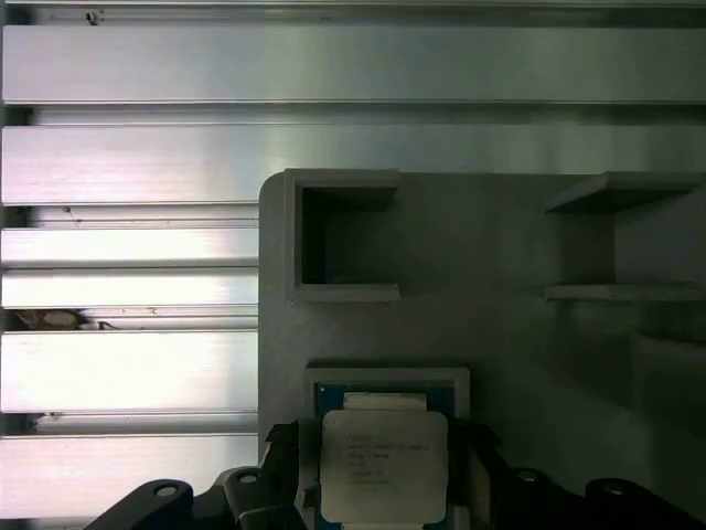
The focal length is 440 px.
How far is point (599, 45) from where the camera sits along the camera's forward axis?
17.3cm

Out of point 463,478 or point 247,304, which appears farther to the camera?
point 247,304

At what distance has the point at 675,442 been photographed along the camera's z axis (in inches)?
6.47

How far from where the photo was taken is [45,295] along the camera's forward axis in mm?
168

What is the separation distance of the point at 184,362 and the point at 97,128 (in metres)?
0.098

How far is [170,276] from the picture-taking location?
16.9 cm

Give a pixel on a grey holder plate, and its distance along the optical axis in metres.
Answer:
(496,244), 0.164 metres

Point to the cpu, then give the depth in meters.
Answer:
[383,465], 0.141 meters

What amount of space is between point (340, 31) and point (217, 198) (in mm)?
82

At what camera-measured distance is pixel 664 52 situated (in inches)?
6.83

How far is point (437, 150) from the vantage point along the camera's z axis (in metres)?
0.171

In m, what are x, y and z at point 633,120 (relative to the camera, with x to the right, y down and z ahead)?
(0.114, -0.060, 0.175)

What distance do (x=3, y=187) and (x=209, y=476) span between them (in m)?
0.138

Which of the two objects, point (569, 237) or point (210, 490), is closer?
point (210, 490)

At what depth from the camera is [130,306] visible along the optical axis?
0.553 feet

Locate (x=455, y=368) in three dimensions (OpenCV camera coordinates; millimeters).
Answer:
(36, 34, 153)

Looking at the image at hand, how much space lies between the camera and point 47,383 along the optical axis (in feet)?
0.548

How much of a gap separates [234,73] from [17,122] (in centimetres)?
8.9

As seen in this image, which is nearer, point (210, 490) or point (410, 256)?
point (210, 490)
